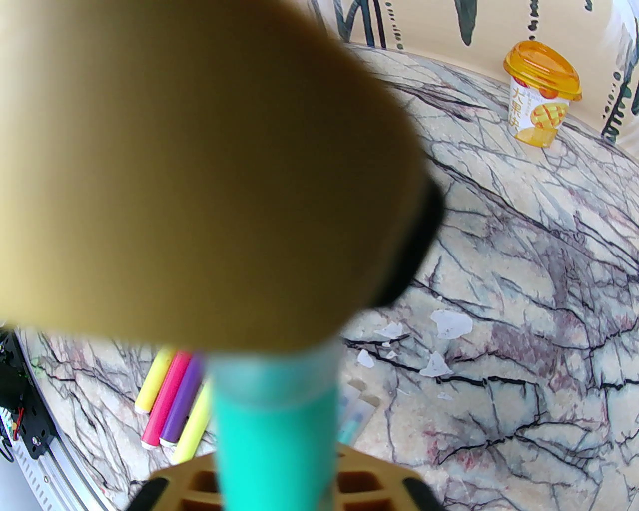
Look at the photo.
Q: What depth would a depth sensor at the camera report for point 464,19 in mm? Digits only.
A: 333
Q: which is nearer, point 442,49 or point 562,240
A: point 562,240
Q: Verify: point 487,302 has smaller depth from the camera than point 498,19.
A: Yes.
Q: What's the depth to point 86,459 in mm? Digits only.
A: 249
Q: i need the depth for point 530,189
Give it in mm. Digits only.
A: 271
